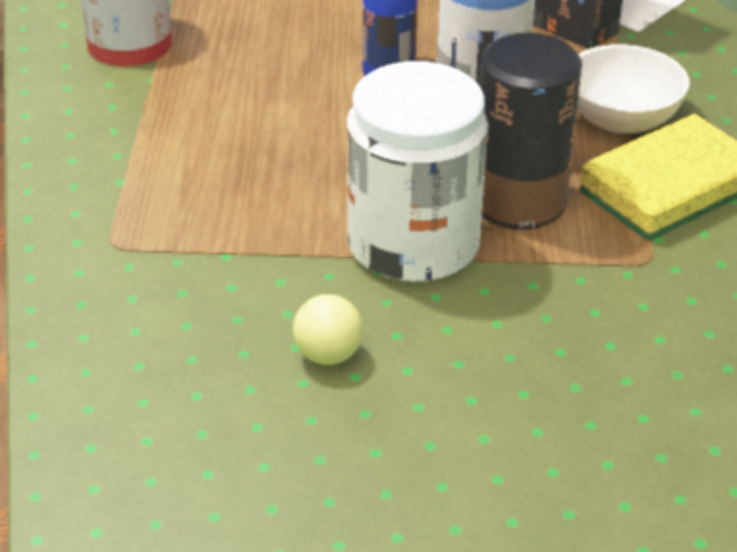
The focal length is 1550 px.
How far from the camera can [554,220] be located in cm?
106.7

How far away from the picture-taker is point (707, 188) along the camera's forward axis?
1.065 meters

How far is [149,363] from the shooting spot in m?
0.960

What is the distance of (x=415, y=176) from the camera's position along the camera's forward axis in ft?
3.149

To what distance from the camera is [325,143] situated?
3.750ft

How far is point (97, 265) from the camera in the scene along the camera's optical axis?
3.393ft

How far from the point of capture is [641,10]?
51.02 inches

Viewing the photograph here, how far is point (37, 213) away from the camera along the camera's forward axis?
1077 mm

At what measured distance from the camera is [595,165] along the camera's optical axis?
108.3 cm

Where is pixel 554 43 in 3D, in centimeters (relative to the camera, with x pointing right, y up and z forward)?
(12.3, 15.4, 102.1)
